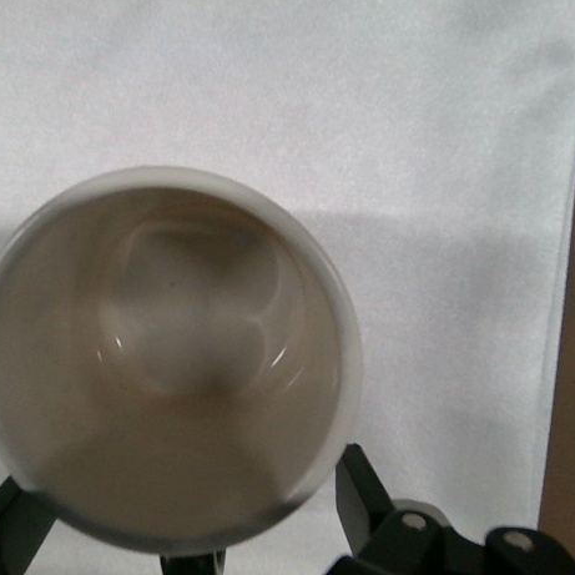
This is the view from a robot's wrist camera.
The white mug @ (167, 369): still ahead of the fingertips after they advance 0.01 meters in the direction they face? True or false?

True

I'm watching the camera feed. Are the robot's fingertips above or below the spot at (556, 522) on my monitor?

Above

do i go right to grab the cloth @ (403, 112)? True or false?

True

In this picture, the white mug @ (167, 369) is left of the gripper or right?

Left

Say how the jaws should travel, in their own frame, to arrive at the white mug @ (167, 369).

Left 0.012 meters, then up 0.023 meters, then forward 0.021 meters

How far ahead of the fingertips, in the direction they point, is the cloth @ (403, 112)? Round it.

About 1 inch

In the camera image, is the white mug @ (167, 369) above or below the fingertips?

Above

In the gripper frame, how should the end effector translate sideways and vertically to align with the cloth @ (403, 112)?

Right 0.074 meters, then up 0.118 meters

